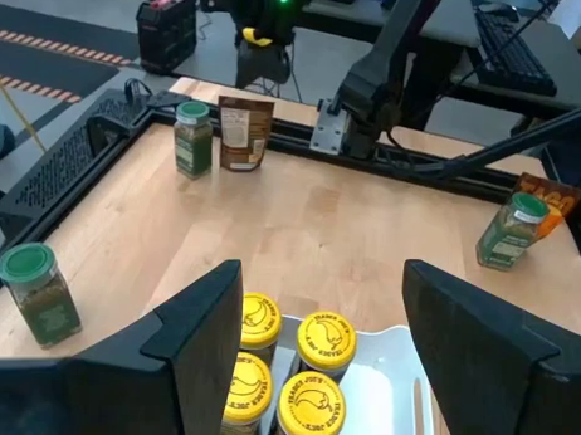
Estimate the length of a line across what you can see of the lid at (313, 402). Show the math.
Physical size ~ 4.8 cm
Edge pixels: (278, 402), (345, 402)
Apparent size = 345 - 278 = 67 px
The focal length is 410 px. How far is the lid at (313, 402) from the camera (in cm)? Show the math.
Depth = focal length * physical size / apparent size = 410 * 4.8 / 67 = 29.4 cm
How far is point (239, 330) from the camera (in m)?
0.099
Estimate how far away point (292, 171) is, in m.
0.667
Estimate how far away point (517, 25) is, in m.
1.098
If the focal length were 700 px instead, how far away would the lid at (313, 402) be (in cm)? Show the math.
Depth = focal length * physical size / apparent size = 700 * 4.8 / 67 = 50.1 cm
